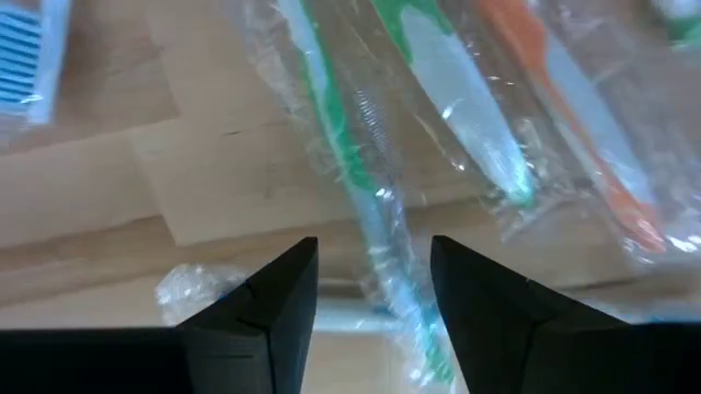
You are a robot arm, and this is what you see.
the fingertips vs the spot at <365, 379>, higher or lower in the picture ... higher
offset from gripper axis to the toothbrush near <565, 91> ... 5 cm right; 5 cm up
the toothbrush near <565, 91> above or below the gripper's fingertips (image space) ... above
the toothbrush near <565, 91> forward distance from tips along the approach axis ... 1 cm
